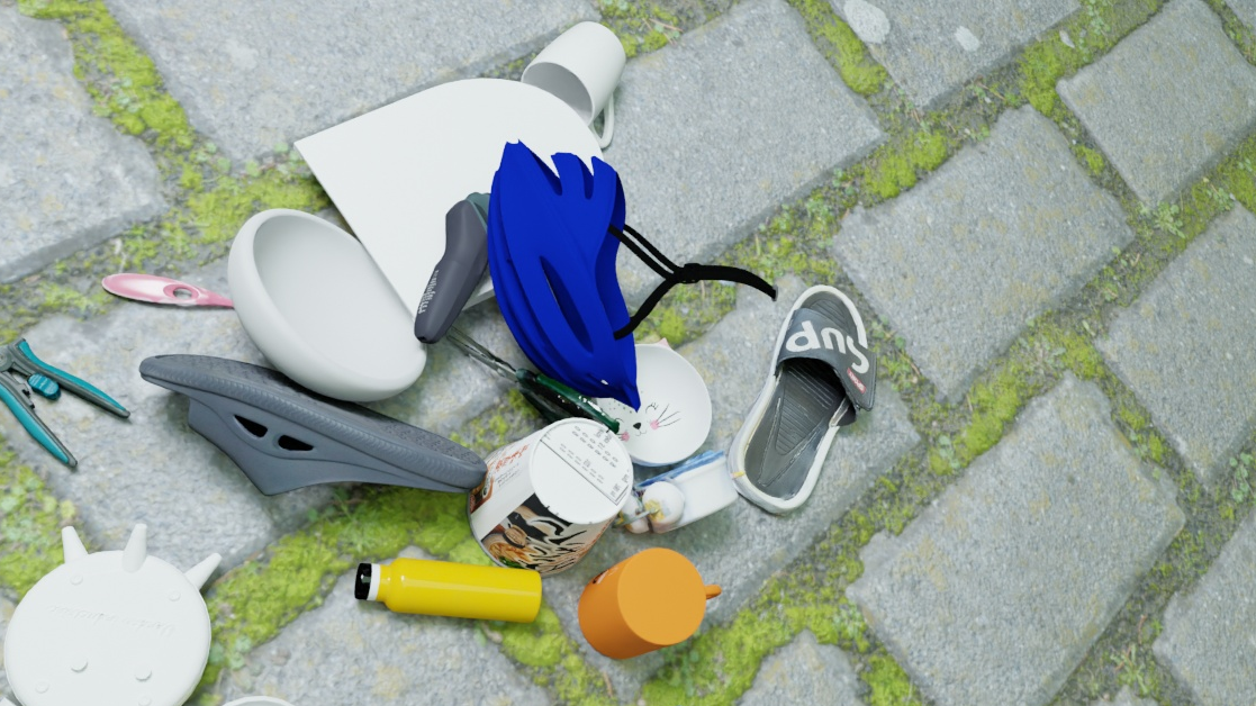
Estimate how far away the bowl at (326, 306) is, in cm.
83.0
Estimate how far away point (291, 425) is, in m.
0.766
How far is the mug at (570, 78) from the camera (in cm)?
103.7
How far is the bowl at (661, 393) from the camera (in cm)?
94.8
